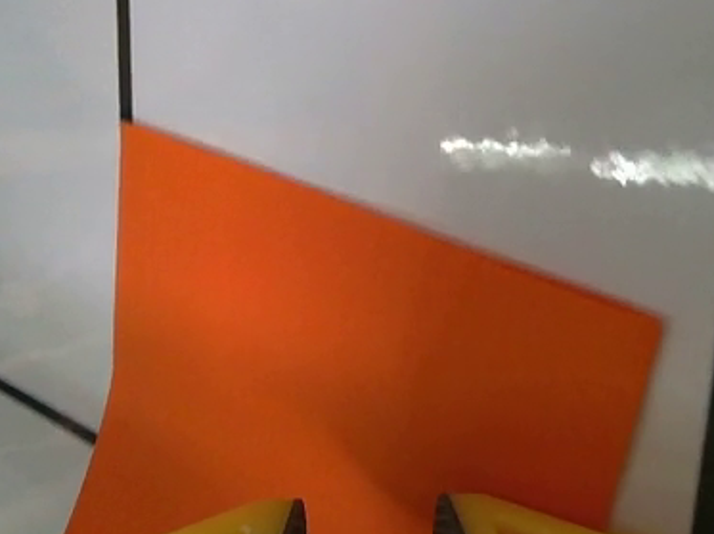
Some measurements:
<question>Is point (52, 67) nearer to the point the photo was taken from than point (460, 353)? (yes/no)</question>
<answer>no</answer>
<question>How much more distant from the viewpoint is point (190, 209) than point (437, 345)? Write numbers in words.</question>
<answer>three centimetres</answer>
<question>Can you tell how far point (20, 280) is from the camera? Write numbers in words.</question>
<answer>seventeen centimetres</answer>
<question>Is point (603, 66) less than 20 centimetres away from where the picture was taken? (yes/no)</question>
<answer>yes</answer>
